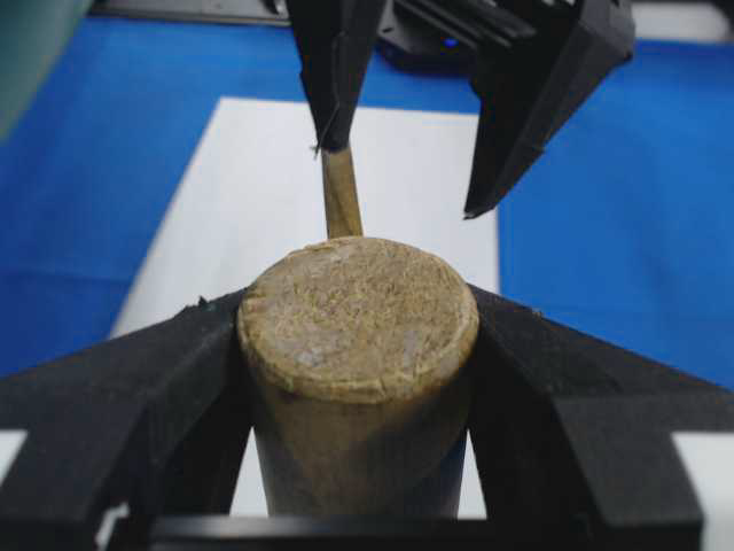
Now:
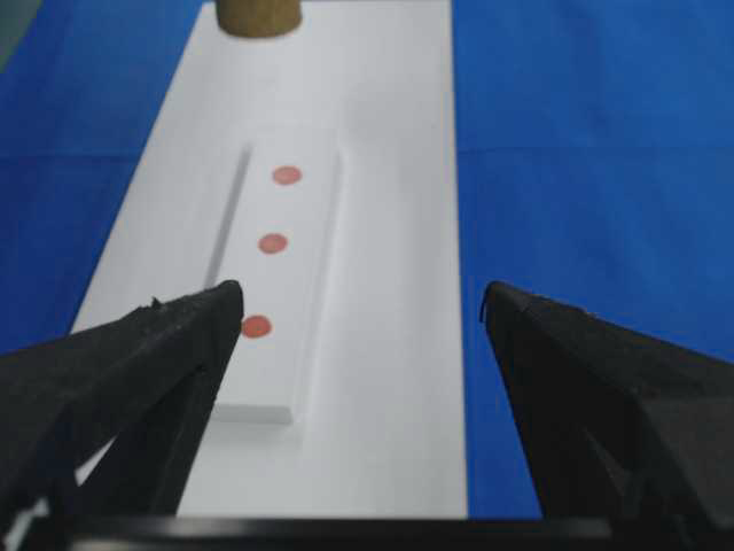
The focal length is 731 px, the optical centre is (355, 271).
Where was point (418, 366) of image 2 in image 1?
out of view
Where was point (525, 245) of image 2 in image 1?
hidden
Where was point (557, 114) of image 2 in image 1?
[613, 265]
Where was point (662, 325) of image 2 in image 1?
out of view
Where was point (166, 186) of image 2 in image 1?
hidden
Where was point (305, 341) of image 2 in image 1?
out of view
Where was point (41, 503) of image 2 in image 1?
on the gripper
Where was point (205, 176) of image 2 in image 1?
hidden
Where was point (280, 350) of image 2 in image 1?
out of view
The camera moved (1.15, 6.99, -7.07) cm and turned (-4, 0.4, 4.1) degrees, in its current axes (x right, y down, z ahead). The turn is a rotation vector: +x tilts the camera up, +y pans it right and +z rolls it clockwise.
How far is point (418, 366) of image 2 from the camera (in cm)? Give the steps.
Same point in image 1: out of view, so can't triangulate
Estimated depth ≈ 40.7 cm
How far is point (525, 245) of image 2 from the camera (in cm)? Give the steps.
Same point in image 1: hidden, so can't triangulate
Estimated depth ≈ 46.6 cm
